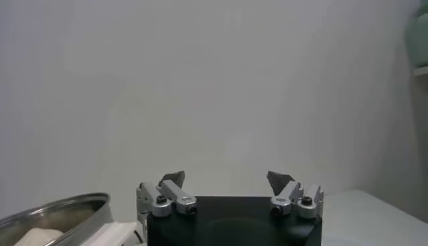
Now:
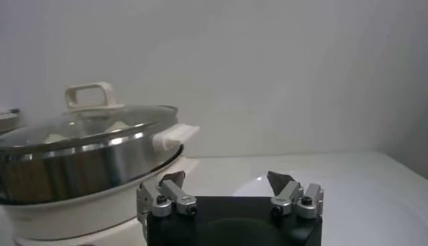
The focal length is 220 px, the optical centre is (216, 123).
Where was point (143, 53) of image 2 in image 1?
[83, 126]
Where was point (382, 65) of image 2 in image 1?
[336, 102]
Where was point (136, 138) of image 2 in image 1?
out of view
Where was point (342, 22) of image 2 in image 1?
[286, 67]
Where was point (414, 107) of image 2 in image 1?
[376, 138]
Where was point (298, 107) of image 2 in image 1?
[264, 158]
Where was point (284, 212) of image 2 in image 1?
on the gripper
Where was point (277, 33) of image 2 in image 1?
[226, 85]
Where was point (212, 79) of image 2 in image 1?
[166, 143]
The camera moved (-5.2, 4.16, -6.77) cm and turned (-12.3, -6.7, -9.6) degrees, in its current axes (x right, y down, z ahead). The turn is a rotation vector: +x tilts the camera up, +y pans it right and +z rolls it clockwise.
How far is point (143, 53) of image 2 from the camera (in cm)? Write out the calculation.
In image 1: (83, 126)
Lens distortion: small
With the camera's turn undone = (83, 126) rotated by (12.3, 6.7, 9.6) degrees = (118, 60)
Parallax in x = 118 - 143 = -25 px
Pixels from centre = 118 - 216 = -98 px
Depth = (focal length * move right - pixels from centre * move ahead) / parallax = (220 * (-5.2) - (-98) * (-6.77)) / (-25) = (-1144 - 663.46) / (-25) = -1807.46 / (-25) = 72.3 cm
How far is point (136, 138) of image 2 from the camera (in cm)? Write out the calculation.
In image 1: out of view, so can't triangulate
Depth by eye ~ 28.8 cm
